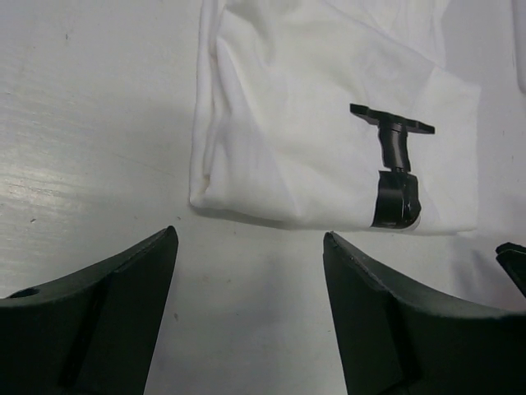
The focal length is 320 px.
Prompt: Test item: indicate whether the white cloth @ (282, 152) is located left or right of the gripper.
Response: right

